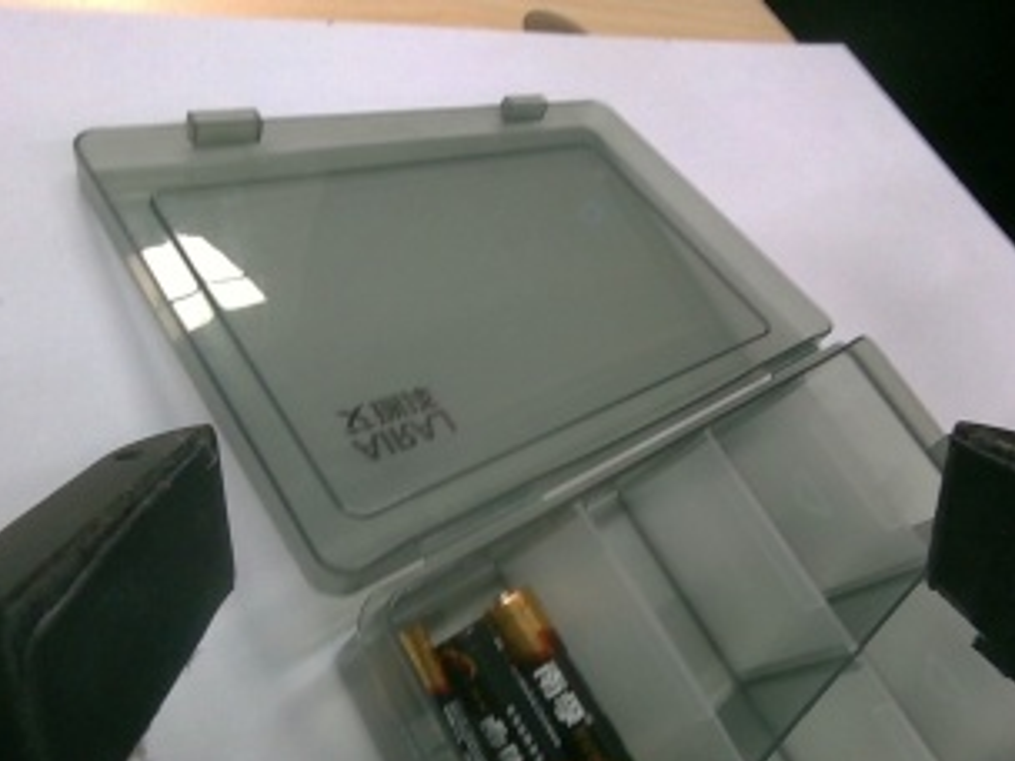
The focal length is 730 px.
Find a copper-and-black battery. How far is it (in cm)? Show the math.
Location: (505, 709)
Endpoints: (481, 740), (539, 706)
Apparent span = √((539 − 481)² + (740 − 706)²) = 67 px
Actual span ≈ 1.4 cm
Distance = focal length × actual span / apparent span = 730 × 1.4 / 67 = 15.3 cm
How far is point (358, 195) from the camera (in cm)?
22.3
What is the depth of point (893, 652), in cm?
21.4
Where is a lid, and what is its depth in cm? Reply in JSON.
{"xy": [455, 292], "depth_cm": 22.2}
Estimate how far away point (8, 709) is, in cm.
5.3
